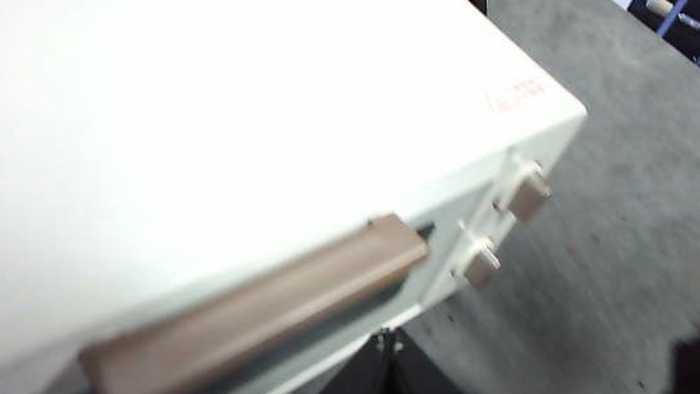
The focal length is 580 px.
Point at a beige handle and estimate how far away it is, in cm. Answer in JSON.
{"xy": [144, 370], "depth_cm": 18.8}
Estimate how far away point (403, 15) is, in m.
0.341
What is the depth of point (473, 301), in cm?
48.5
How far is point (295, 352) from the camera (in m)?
0.335
